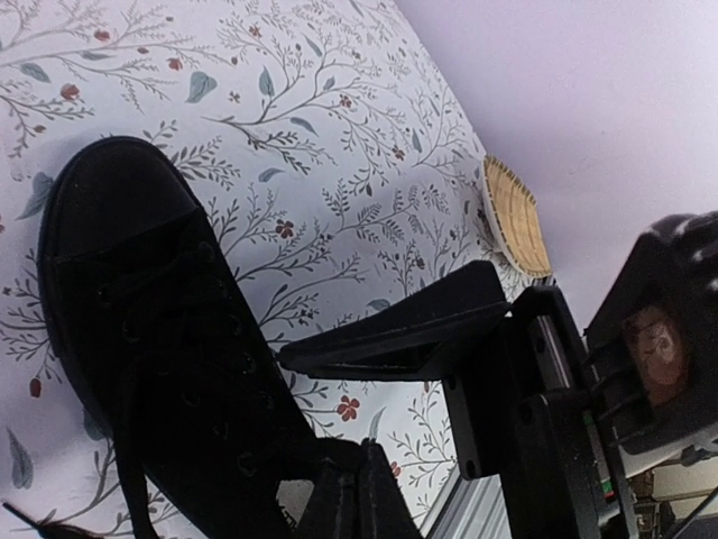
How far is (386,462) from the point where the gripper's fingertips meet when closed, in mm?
16

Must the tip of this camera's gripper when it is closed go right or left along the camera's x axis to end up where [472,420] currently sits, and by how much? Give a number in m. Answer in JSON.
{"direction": "right", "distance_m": 0.047}

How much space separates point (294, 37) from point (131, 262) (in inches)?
11.11

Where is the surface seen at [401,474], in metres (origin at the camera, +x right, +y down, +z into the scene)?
(0.033, 0.152, 0.249)

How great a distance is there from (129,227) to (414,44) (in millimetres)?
537

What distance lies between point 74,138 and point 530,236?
56.7cm

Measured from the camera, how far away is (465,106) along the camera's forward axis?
0.584m

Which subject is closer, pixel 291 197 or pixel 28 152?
pixel 28 152

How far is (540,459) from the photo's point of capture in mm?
97

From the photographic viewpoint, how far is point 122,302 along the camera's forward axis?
0.124 m

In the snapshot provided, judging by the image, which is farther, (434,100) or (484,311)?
(434,100)

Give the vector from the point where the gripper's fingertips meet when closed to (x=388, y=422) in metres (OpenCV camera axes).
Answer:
(0.023, 0.060, 0.162)

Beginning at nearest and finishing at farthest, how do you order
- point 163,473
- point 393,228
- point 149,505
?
point 163,473, point 149,505, point 393,228

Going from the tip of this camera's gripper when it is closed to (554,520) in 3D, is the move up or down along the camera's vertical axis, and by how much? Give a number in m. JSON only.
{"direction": "down", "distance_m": 0.024}

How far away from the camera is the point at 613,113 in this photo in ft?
1.547

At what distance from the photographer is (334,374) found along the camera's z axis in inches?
5.20

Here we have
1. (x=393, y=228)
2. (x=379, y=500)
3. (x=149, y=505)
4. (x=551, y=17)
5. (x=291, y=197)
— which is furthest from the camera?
(x=551, y=17)

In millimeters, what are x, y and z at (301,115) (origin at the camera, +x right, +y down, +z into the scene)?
(-43, -119, 287)

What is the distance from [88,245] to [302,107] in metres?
0.216

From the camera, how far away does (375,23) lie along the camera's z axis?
17.69 inches

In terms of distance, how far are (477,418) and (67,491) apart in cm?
17.8

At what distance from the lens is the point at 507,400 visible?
0.125 m

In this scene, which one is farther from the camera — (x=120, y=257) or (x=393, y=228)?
(x=393, y=228)

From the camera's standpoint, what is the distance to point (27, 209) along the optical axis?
0.133 m

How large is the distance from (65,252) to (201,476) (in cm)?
9.9

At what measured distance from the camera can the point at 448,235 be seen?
39.4cm

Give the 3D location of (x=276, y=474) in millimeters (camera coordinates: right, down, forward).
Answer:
(-31, 83, 134)
